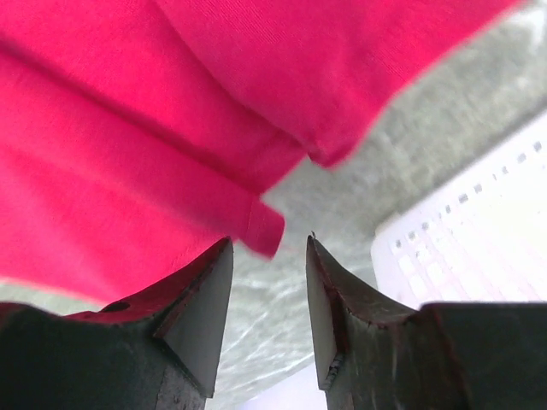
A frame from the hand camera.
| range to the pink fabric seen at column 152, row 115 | 11.3 centimeters |
